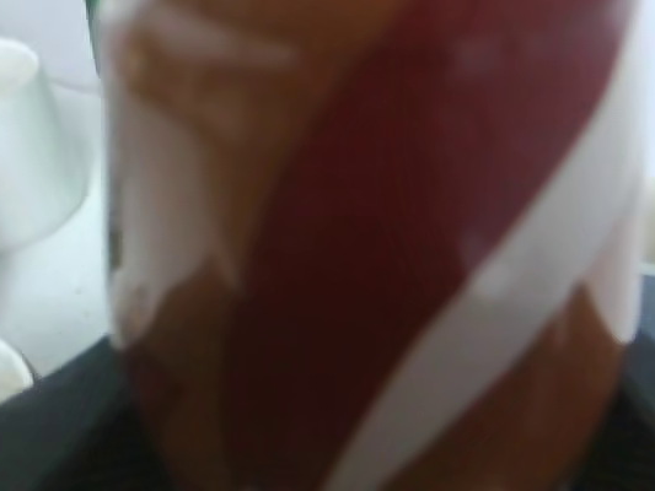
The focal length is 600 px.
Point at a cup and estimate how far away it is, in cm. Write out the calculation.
Position in the image: (33, 174)
Opposite edges: (34, 53), (34, 238)
Apparent size = 238 − 53 = 185 px
Actual size ≈ 9.6 cm
Depth = focal length × actual size ÷ apparent size = 600 × 9.6 ÷ 185 = 31.1 cm
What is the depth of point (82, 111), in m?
0.43
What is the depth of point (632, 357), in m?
0.08
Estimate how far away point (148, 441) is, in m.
0.07
